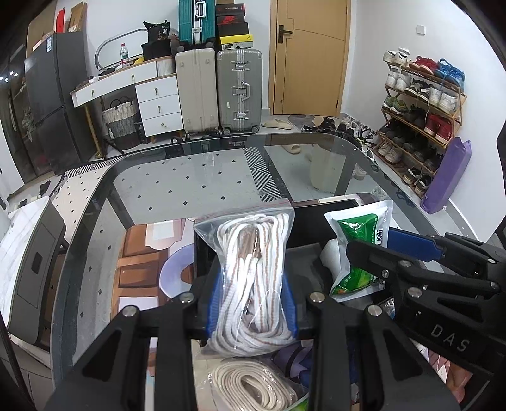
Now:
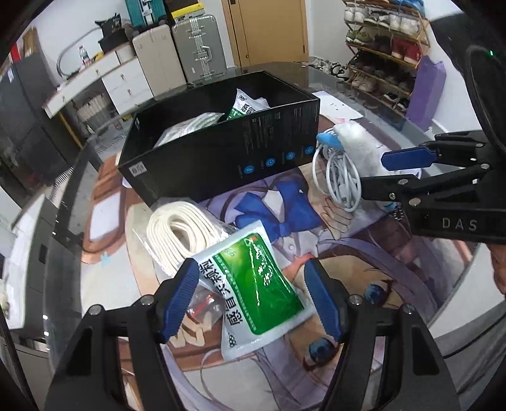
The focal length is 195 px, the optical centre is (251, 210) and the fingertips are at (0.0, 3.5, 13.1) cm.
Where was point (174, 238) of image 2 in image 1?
[248, 396]
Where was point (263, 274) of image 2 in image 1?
out of view
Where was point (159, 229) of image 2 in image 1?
[230, 383]
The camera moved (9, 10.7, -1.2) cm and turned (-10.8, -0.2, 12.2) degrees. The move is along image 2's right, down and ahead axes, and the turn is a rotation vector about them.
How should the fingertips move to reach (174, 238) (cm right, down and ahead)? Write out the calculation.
Match in image 1: (248, 396)
Lens distortion: too large to triangulate
Depth ≈ 14.4 cm
Right of the camera ≈ -6.1 cm
Down from the camera ≈ 2.2 cm
From the fingertips = (right, down, depth) − fingertips = (-6.1, 2.2, 14.4) − (0.0, 3.5, 13.1) = (-6.1, -1.3, 1.3) cm
Between the fingers? no
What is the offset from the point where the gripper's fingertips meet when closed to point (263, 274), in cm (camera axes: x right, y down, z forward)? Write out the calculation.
Match in image 1: out of view, so can't triangulate
Depth ≈ 12.5 cm
Right of the camera ≈ 0.8 cm
Down from the camera ≈ 4.3 cm
From the fingertips = (right, down, depth) − fingertips = (0.8, 4.3, 12.5) − (0.0, 3.5, 13.1) = (0.8, 0.8, -0.6) cm
Between the fingers? yes
